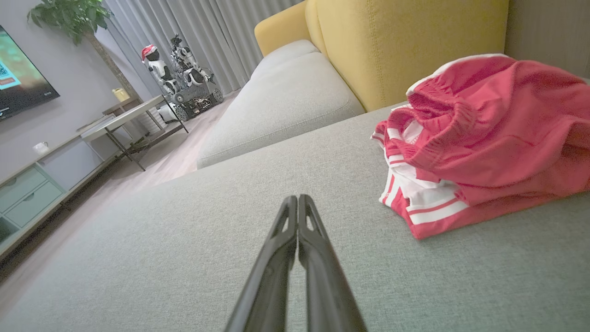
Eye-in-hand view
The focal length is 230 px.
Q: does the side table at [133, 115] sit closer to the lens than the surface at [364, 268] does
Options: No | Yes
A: No
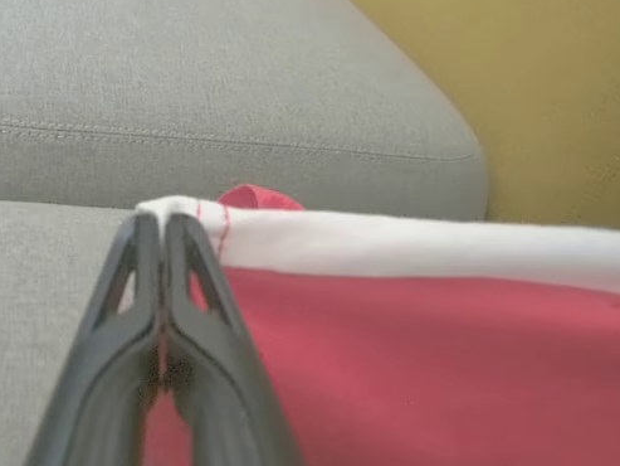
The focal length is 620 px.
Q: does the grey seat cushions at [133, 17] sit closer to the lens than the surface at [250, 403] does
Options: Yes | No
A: No
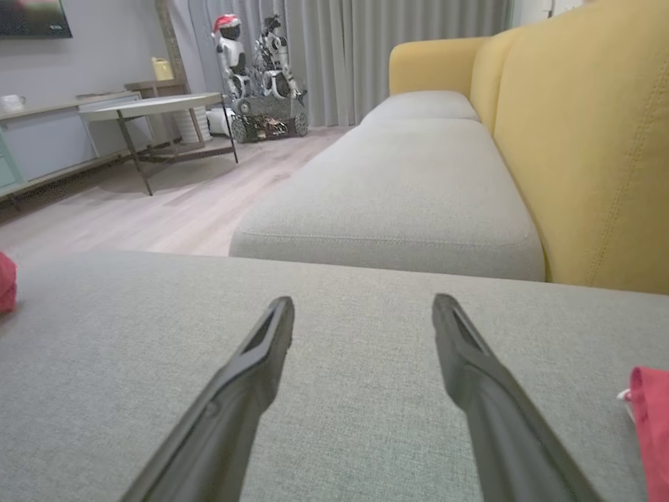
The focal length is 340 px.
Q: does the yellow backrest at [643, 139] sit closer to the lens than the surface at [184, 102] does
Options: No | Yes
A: Yes
